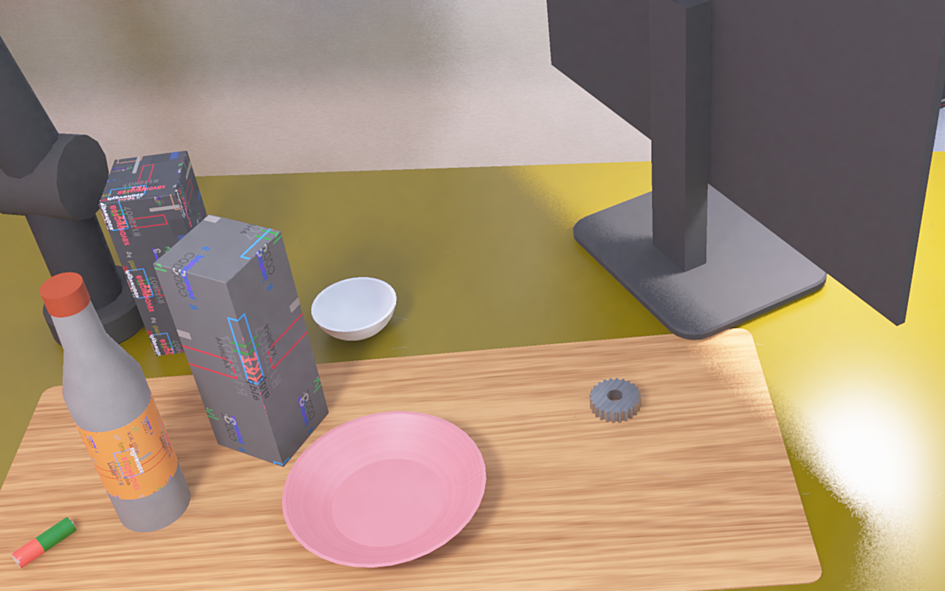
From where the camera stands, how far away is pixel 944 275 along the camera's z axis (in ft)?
3.460

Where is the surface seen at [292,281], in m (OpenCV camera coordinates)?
(-0.144, -0.012, 0.906)

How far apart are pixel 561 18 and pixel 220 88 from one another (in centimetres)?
47.5

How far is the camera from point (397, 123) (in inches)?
56.16

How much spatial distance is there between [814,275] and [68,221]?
2.276 ft

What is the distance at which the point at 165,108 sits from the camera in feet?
4.765

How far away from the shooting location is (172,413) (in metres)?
1.024

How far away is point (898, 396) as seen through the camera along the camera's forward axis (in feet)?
3.089

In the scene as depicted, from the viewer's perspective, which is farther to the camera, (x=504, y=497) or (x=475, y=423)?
(x=475, y=423)

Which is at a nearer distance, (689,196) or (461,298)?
(689,196)

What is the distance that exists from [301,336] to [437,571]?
224mm

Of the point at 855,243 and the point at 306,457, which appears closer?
the point at 855,243

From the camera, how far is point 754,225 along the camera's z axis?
112.9 centimetres

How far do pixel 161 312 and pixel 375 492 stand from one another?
0.965ft

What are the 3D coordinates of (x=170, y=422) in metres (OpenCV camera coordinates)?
(-0.271, 0.114, 1.014)

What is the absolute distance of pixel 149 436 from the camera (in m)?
0.868

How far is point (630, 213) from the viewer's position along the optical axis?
117.0 cm
